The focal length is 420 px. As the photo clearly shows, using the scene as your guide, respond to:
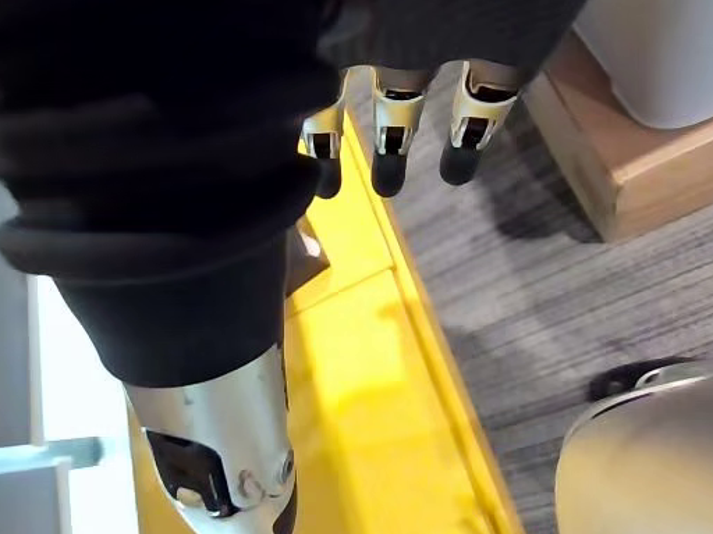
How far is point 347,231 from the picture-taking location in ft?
1.617

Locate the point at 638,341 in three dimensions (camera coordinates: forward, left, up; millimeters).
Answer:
(537, -343, -91)

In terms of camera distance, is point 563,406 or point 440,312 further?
point 440,312

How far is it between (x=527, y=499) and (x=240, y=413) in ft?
1.943

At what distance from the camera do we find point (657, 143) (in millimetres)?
392

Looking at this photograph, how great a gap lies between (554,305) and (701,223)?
0.187 metres

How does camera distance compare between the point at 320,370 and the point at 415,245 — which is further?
the point at 415,245

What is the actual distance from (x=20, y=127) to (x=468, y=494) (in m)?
0.418

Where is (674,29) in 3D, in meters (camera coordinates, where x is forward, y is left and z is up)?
(0.263, -0.185, 0.138)

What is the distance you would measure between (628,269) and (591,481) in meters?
0.495

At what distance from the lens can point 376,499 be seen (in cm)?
40.4

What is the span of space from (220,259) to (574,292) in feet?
2.001

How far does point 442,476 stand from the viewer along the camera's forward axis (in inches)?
15.21

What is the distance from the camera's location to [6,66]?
1.59 inches

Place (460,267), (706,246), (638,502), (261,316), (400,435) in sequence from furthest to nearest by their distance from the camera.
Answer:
(460,267), (706,246), (400,435), (638,502), (261,316)

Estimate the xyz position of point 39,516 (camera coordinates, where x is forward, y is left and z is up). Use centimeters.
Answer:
(70.5, 57.3, -45.2)

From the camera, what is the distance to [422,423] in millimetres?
405

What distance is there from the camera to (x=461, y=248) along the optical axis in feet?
2.186

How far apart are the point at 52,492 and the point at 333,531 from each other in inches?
25.97

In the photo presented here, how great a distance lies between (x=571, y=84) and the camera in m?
0.439

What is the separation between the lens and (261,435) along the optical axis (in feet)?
0.261

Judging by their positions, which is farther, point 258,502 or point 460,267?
point 460,267

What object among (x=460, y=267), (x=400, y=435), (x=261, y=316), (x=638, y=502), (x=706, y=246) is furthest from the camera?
(x=460, y=267)
